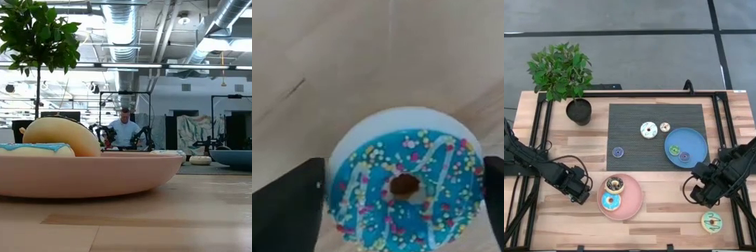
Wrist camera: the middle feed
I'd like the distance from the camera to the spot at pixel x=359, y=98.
0.107 m
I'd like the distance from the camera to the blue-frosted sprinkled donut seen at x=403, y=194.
0.103 m
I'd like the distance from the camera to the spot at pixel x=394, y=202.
0.102 m
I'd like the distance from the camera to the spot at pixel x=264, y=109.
0.106 m
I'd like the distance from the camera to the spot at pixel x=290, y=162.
0.115 m
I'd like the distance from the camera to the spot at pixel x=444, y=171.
0.098 m
